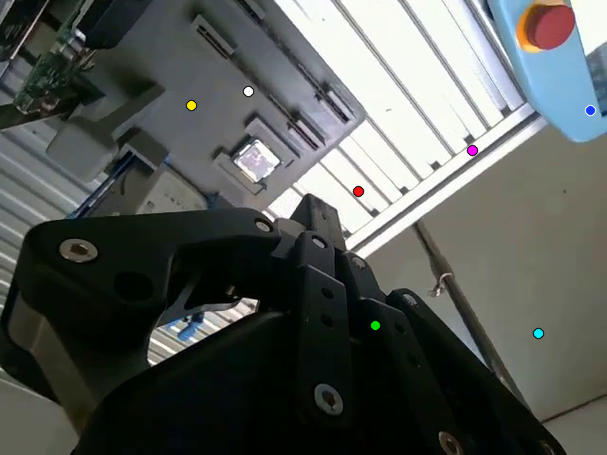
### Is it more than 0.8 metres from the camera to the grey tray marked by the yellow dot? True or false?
false

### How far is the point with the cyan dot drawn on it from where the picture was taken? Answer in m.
It's about 1.608 metres away.

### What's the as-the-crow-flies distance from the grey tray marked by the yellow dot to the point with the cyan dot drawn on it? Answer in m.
I get 1.789 metres.

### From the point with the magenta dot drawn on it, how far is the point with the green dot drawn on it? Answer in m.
Roughly 0.338 metres in a straight line.

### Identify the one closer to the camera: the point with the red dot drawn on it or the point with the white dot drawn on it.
That's the point with the white dot drawn on it.

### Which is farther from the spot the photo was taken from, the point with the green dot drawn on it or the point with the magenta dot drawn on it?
The point with the magenta dot drawn on it.

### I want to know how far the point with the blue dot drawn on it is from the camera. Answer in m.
I'd estimate 0.323 metres.

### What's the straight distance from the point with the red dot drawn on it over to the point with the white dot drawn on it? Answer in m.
Just about 0.150 metres.

